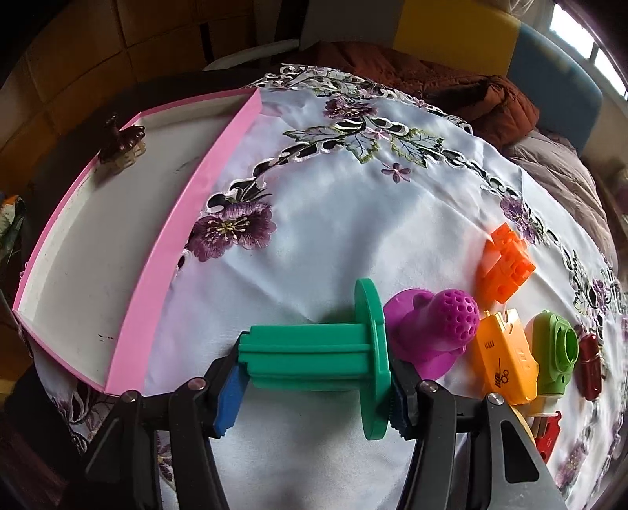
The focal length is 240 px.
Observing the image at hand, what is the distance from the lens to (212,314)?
0.124 metres

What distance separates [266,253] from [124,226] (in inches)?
5.10

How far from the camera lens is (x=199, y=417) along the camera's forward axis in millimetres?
60

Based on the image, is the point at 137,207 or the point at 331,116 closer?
the point at 137,207

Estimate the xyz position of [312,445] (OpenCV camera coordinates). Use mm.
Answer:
(0, 84, 97)

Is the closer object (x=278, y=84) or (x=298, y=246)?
(x=298, y=246)

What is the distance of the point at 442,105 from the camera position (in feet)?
1.204

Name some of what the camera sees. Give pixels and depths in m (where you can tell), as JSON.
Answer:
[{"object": "dark red capsule", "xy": [591, 360]}, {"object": "green flanged spool", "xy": [314, 353], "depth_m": 0.091}, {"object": "orange block", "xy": [506, 267], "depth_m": 0.123}]

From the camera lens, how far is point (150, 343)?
106 mm

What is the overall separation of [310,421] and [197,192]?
152 mm

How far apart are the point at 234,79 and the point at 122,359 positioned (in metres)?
0.444

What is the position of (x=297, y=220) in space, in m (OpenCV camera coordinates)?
(-0.010, -0.035, 0.153)

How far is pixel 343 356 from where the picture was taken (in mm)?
89

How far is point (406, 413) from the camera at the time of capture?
0.065 metres

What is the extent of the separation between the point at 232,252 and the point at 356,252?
0.249ft

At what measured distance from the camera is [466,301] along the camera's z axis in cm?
9.4

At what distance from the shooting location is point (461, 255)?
152 millimetres

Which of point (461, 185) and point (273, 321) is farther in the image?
point (461, 185)
